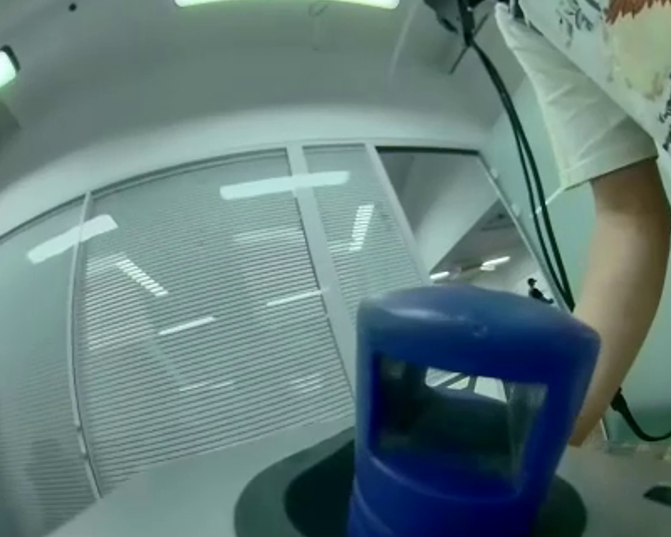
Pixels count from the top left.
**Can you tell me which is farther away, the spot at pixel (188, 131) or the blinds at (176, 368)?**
spot at pixel (188, 131)

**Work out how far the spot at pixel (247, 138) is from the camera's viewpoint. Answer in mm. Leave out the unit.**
1483

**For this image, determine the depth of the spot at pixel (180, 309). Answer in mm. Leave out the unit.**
1058

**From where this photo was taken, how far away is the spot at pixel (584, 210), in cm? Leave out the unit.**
100.1

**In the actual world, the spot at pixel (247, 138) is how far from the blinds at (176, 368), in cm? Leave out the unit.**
127.2

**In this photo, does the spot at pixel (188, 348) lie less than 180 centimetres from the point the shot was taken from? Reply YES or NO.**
YES

